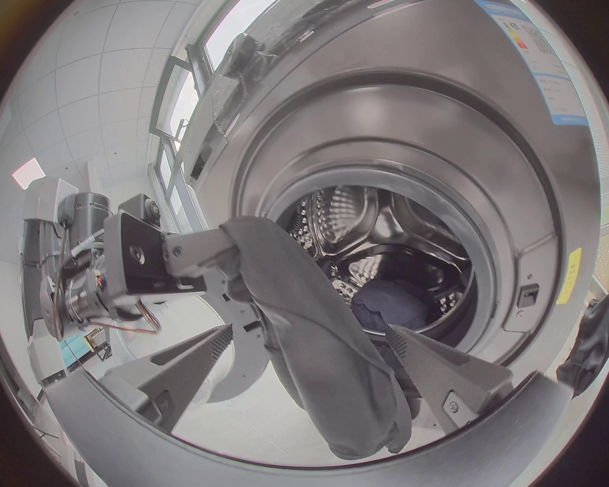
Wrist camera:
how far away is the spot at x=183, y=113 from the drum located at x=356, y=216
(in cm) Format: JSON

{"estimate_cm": 227.3}

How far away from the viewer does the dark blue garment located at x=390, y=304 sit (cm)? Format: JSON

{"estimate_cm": 30.7}

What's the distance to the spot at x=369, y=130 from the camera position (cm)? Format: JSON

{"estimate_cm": 10.9}

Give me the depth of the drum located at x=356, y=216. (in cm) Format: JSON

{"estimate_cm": 44.7}

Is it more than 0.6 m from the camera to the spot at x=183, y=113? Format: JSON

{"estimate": true}

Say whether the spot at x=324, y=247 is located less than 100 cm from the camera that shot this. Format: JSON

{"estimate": true}

